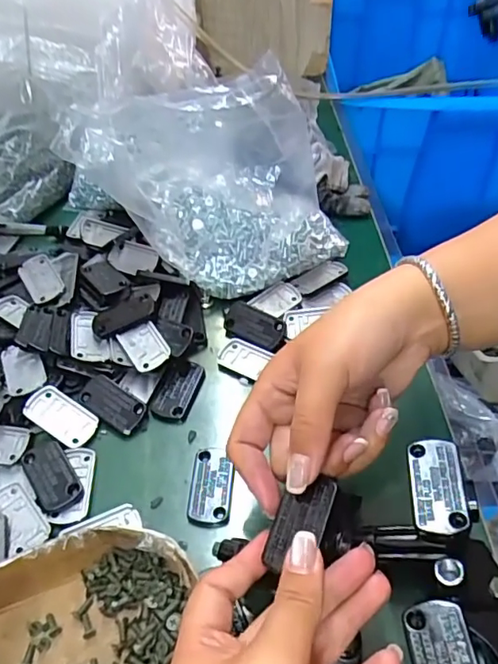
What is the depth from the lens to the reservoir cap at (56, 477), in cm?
35.8
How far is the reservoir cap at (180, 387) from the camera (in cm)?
40.1
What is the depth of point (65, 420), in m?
0.38
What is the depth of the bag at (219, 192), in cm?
41.7
